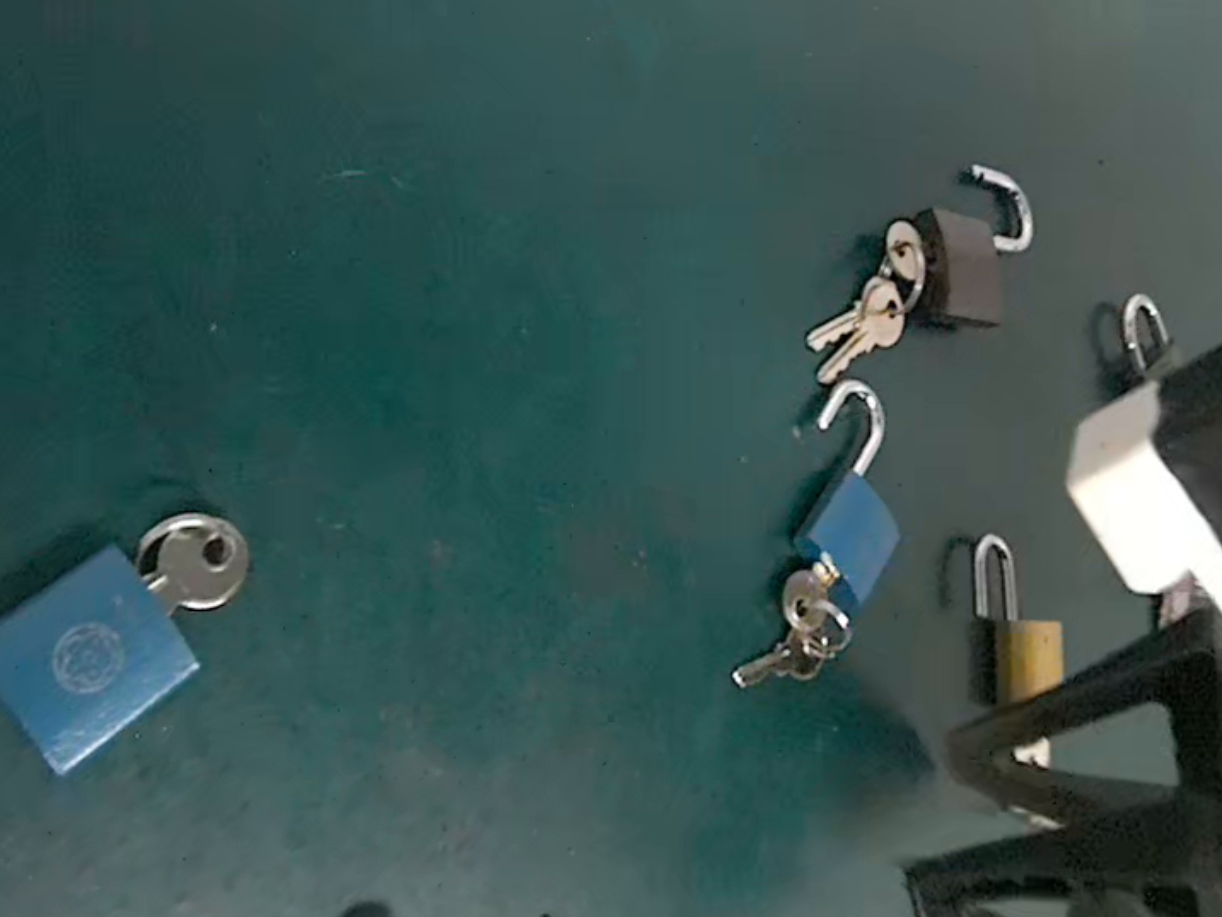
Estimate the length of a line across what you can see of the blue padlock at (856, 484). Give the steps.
Real span ≈ 5.7 cm
Edge pixels: (833, 600), (875, 393)
Span in the image = √((875 - 833)² + (600 - 393)²) = 211 px
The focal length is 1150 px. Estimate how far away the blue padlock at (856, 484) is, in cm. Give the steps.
Depth = focal length × real span / span in the image = 1150 × 5.7 / 211 = 31.1 cm
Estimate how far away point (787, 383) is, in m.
0.305
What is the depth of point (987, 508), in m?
0.355
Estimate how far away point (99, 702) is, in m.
0.178
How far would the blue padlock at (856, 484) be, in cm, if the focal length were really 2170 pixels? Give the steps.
Depth = focal length × real span / span in the image = 2170 × 5.7 / 211 = 58.6 cm
